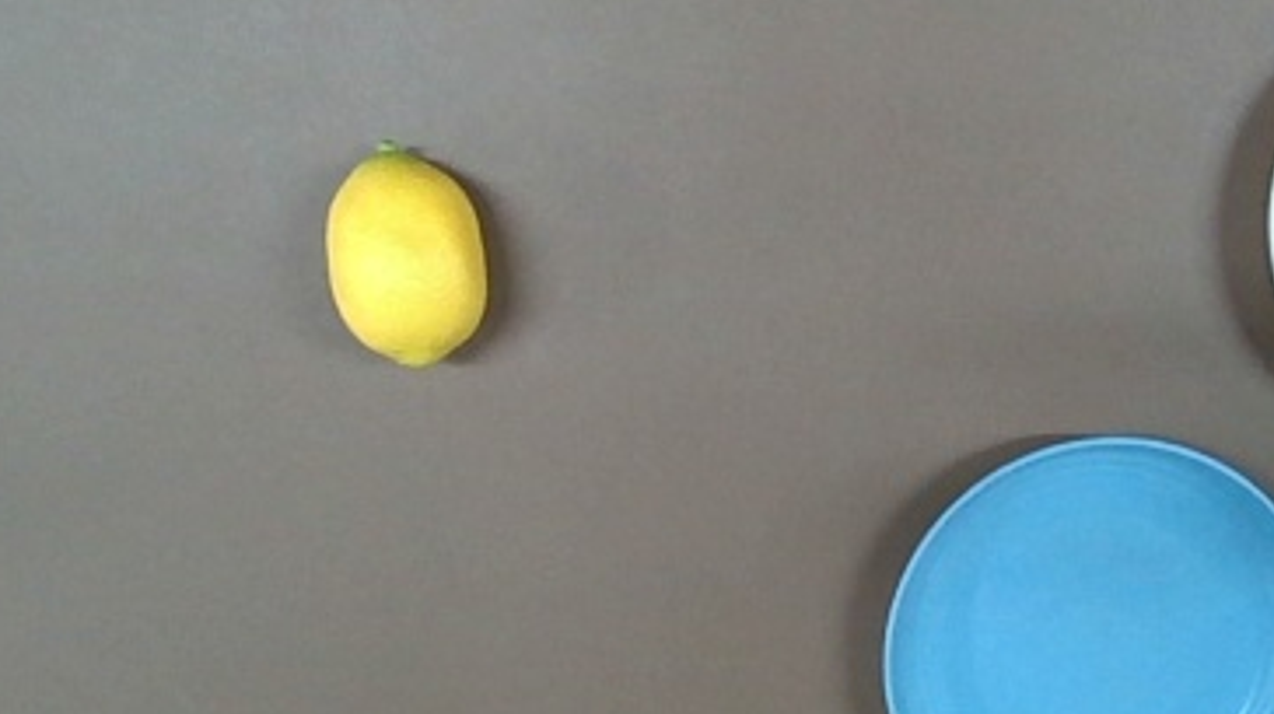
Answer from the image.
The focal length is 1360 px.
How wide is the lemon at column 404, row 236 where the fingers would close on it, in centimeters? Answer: 5.9
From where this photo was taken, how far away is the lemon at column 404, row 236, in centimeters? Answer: 52.5
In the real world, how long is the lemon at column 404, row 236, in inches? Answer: 3.3
